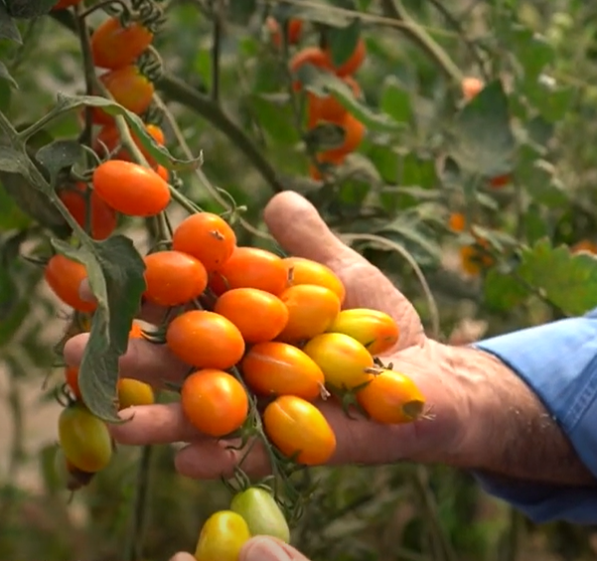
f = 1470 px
i wonder if the tomato at <282, 371> is wider than 2in
Reply YES or NO.
NO
Longest visible extent of the tomato at <282, 371>, in inches? Reply in plain English.
Probably 1.6in.
Please estimate the real-world length of the green leaf at <109, 315>, taking its longest visible dimension. [inches] Reply in plain English.
close to 3.3in
